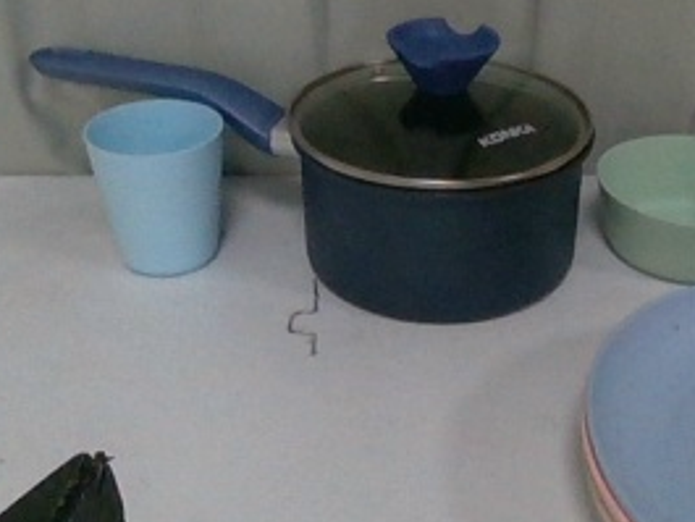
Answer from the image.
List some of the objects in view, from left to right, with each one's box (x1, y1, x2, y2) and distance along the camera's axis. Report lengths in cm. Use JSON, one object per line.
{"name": "dark blue saucepan", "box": [31, 18, 593, 323], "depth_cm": 56.5}
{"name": "light blue cup", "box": [84, 100, 223, 275], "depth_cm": 56.1}

